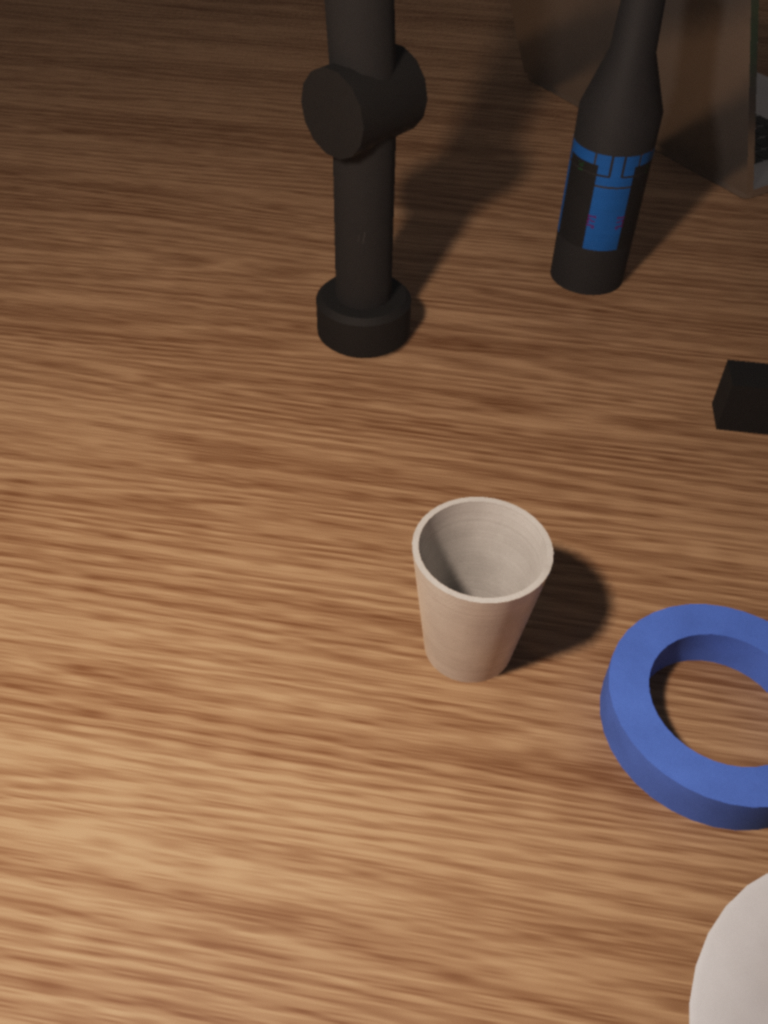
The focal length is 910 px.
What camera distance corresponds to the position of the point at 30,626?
1.650 ft

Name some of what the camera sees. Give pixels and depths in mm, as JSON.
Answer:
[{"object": "cup", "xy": [477, 566], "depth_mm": 490}]

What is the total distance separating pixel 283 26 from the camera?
1135mm

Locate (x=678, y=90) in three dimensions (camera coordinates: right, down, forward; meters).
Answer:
(0.267, -0.382, 0.829)

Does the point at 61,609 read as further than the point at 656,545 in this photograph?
No

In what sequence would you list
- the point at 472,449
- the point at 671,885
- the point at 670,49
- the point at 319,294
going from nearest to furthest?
the point at 671,885
the point at 472,449
the point at 319,294
the point at 670,49

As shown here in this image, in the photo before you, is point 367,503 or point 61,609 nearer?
point 61,609

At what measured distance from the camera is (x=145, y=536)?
1.805 ft

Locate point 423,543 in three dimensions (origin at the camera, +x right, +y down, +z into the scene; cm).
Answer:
(2.0, 1.6, 45.5)

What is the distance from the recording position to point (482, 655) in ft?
1.506

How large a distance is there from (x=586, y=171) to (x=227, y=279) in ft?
0.956

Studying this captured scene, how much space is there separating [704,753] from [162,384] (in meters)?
0.427

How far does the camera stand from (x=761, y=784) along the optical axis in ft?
1.381

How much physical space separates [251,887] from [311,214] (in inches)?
23.51

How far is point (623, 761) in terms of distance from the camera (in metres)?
0.448

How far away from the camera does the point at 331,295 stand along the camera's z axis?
66.9 cm

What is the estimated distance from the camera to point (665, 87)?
2.760 ft

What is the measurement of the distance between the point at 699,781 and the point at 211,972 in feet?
0.759
